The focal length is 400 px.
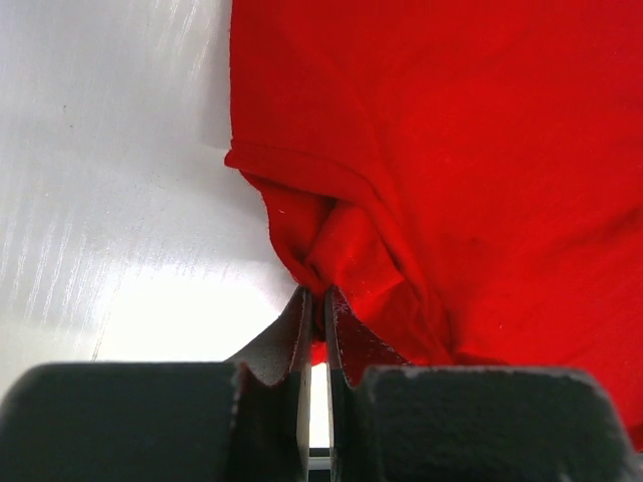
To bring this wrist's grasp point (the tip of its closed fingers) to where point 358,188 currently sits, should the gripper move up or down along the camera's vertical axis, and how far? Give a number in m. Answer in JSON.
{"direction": "up", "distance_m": 0.039}

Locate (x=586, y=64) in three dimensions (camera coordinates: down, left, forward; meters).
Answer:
(-0.071, -0.103, 0.149)

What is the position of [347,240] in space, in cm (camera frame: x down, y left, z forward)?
(-0.3, -1.0, 14.4)

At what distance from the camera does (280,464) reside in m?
0.061

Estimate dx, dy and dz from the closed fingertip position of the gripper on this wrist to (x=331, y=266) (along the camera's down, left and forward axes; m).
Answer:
(-0.011, -0.006, -0.007)

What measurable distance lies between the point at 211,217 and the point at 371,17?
8.2 centimetres

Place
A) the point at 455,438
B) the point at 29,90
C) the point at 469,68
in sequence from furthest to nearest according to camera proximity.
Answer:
the point at 469,68 > the point at 29,90 > the point at 455,438

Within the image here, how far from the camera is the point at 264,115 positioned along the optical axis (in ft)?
0.400

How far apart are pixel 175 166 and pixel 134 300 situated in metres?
0.056

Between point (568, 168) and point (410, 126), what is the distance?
8.6cm

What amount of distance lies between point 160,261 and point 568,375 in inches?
5.34

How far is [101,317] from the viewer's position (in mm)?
148

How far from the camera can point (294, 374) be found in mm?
69

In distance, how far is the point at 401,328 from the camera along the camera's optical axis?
18.0 centimetres

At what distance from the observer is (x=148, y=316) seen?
154 mm

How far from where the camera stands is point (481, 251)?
0.182 metres

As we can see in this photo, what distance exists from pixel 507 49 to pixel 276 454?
145 millimetres

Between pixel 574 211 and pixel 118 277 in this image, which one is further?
pixel 574 211

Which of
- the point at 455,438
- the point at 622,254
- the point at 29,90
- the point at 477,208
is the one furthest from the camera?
the point at 622,254

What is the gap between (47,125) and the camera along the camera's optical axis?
0.360 feet

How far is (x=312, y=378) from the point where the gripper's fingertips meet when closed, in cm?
6.9

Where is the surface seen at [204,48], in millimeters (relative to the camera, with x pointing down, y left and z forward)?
(-57, 33, 111)

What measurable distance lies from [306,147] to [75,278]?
0.303ft

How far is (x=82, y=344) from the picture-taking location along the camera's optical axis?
152 millimetres

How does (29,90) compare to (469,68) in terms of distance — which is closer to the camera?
(29,90)

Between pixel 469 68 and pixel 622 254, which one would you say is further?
pixel 622 254

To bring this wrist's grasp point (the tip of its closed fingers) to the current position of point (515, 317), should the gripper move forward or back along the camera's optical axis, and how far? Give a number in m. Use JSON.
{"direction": "forward", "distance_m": 0.063}
